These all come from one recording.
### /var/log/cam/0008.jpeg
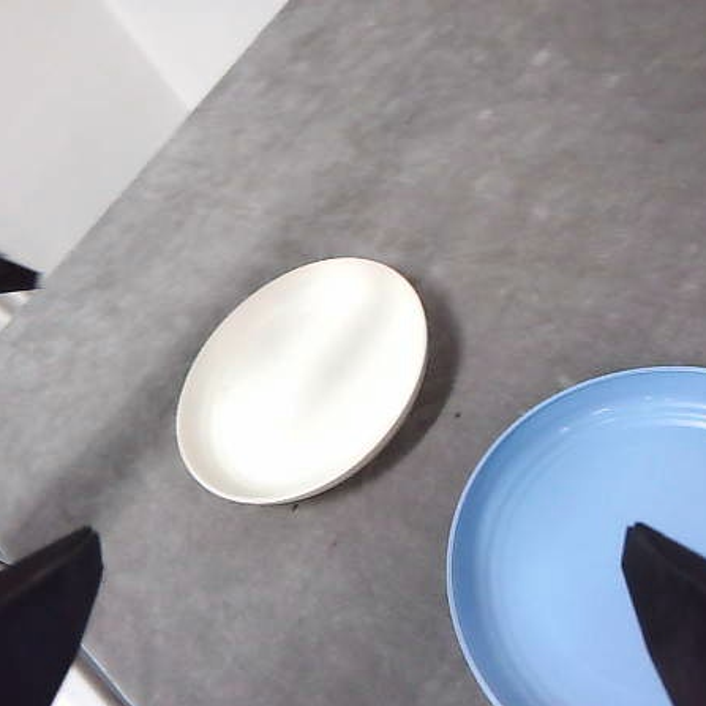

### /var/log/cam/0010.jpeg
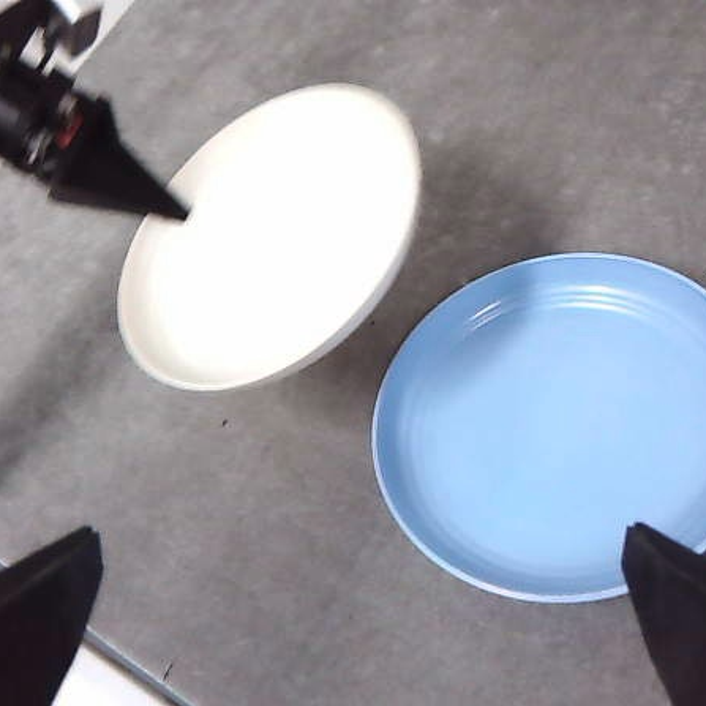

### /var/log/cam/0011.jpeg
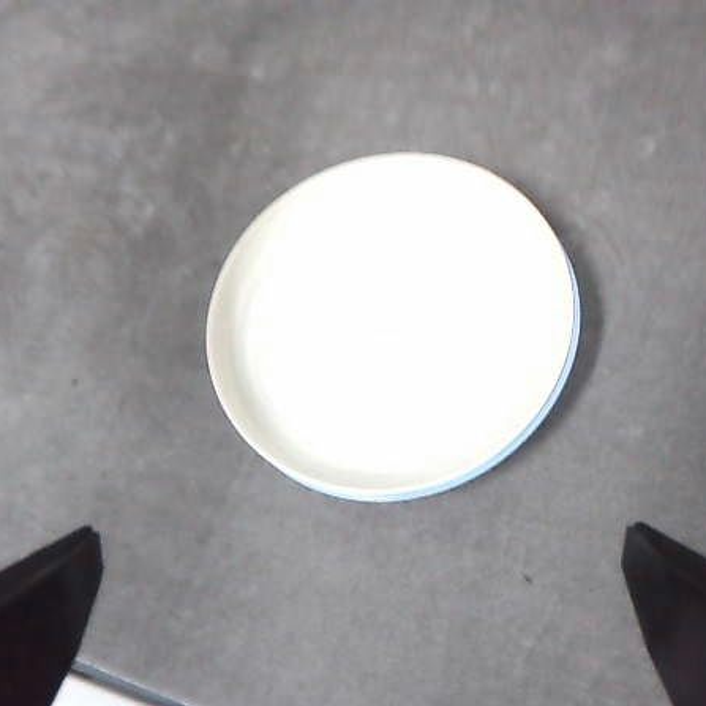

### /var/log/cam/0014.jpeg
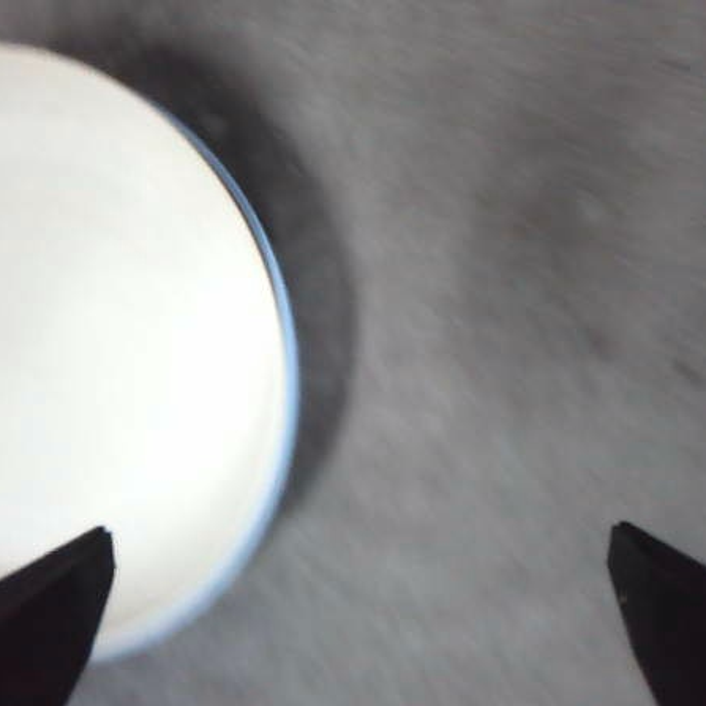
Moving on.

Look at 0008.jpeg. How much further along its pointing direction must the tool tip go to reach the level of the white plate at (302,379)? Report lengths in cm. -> Around 37.6 cm forward.
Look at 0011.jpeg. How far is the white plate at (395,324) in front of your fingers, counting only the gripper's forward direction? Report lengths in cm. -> Around 29.5 cm to go.
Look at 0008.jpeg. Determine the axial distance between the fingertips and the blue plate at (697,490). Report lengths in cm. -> 20.0 cm in the pointing direction.
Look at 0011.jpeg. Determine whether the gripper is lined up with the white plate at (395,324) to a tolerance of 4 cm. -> Nope.
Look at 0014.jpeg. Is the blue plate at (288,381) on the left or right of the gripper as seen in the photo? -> The blue plate at (288,381)? left.
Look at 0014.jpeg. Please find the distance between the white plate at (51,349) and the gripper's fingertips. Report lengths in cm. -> The gap is 17.3 cm.
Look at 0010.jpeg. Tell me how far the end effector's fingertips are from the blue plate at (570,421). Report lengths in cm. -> It's 28.4 cm.
